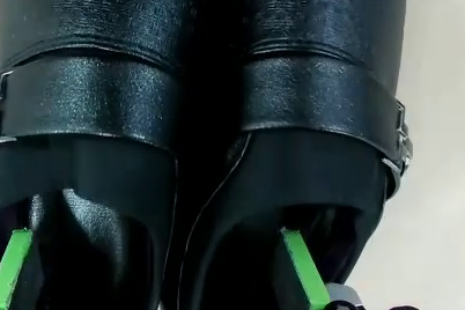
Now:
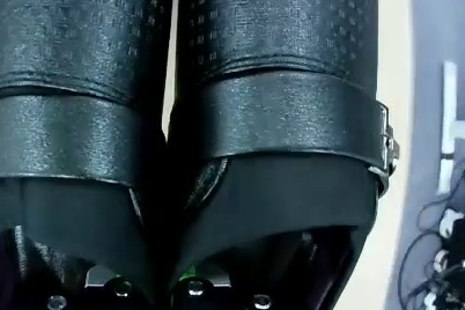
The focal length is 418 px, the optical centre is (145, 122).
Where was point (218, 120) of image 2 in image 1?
moved
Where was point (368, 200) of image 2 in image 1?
on the gripper
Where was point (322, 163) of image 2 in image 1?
moved
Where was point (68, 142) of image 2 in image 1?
moved
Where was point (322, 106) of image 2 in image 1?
moved
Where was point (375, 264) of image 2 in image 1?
out of view
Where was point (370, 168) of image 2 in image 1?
on the gripper
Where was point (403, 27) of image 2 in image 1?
out of view
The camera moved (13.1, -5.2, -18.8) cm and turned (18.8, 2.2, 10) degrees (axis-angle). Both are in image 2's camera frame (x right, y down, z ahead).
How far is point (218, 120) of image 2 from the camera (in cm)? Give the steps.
In image 1: it moved, so can't triangulate
Estimated depth ≈ 10.7 cm
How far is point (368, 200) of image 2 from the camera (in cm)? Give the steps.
In image 1: it moves with the camera, so can't triangulate
Estimated depth ≈ 9.8 cm
